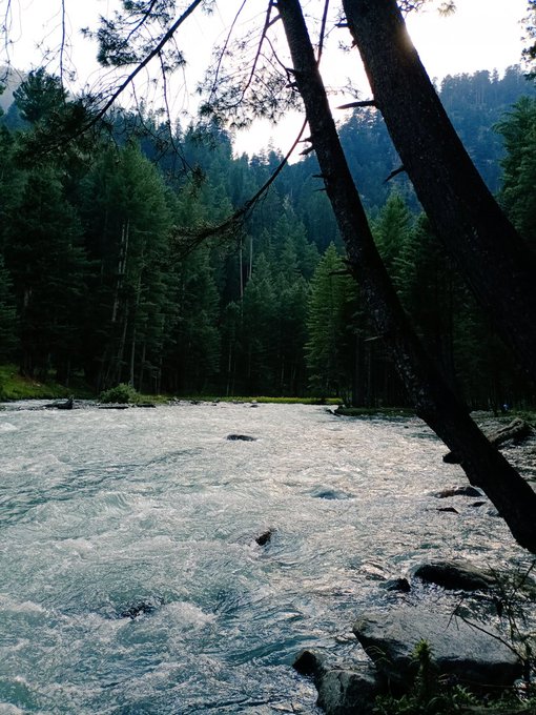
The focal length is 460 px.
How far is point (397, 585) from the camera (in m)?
4.398
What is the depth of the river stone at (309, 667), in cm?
319.5
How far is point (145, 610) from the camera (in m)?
4.004
